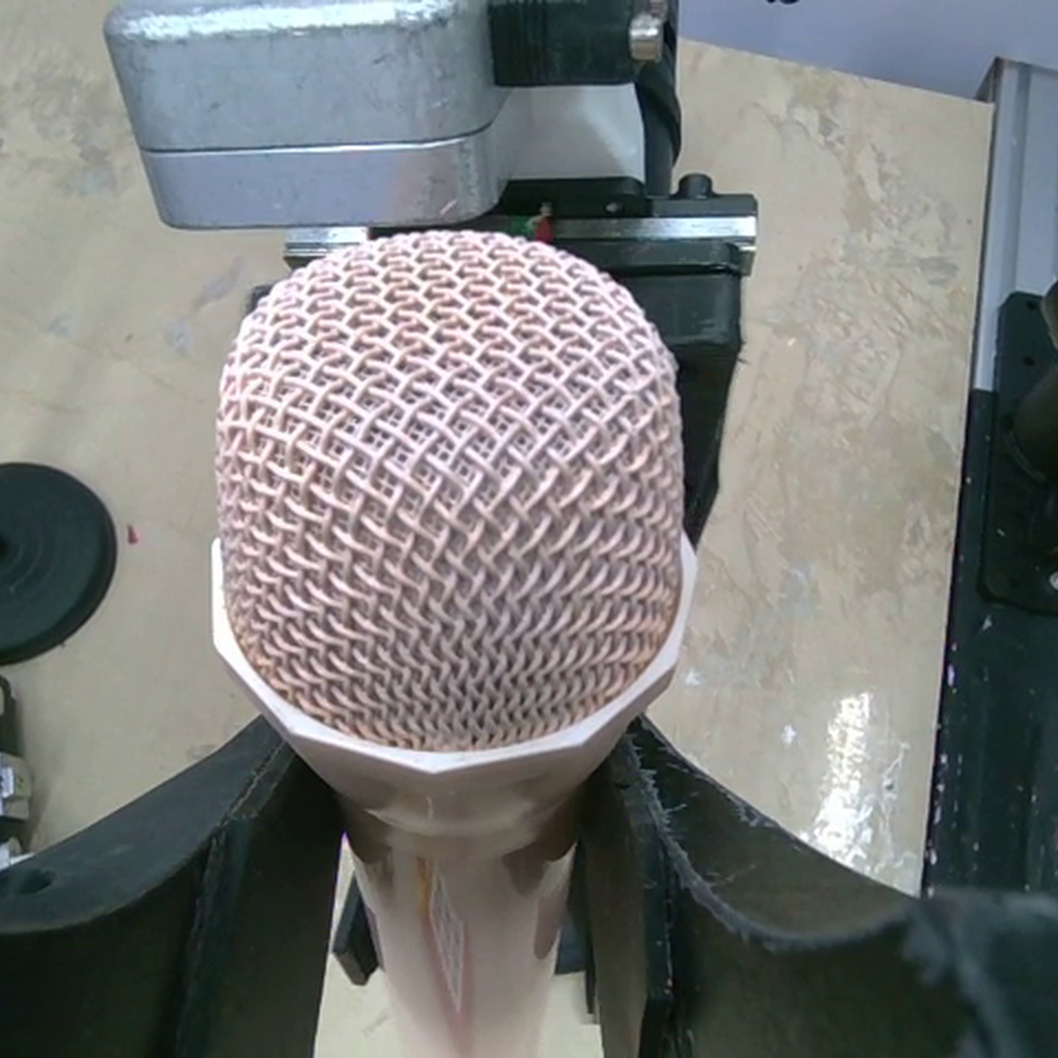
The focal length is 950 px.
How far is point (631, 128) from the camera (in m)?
0.144
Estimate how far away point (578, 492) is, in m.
0.079
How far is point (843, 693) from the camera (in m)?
0.475
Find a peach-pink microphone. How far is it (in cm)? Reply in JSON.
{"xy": [457, 560], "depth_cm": 7.8}
